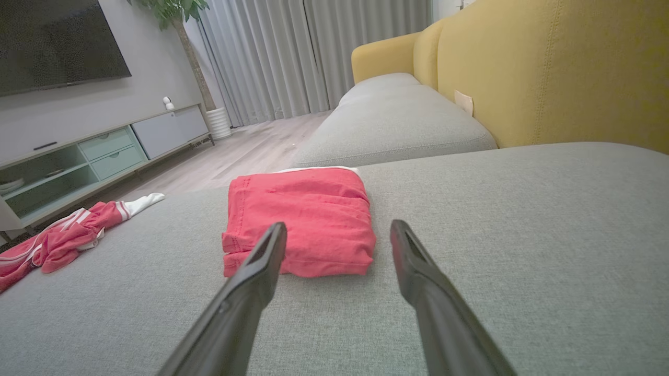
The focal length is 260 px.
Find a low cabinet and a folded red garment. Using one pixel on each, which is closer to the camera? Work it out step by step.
Low cabinet: at (78, 151), depth ≈ 173.1 cm
Folded red garment: at (298, 224), depth ≈ 24.1 cm
Compare the depths: 24.1 < 173.1
Answer: folded red garment
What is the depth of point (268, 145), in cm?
252.3
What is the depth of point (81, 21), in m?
1.995
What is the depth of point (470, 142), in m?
0.625
